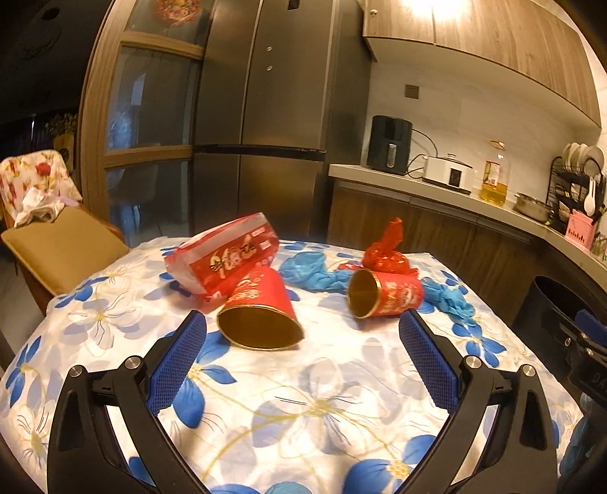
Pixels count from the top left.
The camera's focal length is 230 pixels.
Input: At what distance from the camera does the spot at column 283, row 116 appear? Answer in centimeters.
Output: Around 78.5 cm.
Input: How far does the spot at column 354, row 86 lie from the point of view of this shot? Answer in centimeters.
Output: Around 92.3 cm.
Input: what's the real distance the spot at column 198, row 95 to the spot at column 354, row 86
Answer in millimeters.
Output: Around 797 mm.
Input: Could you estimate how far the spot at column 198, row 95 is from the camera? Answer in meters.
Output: Around 0.941 m.
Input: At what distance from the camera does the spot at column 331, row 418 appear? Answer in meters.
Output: Around 0.154 m.
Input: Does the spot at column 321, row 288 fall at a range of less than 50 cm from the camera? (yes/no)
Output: Yes.
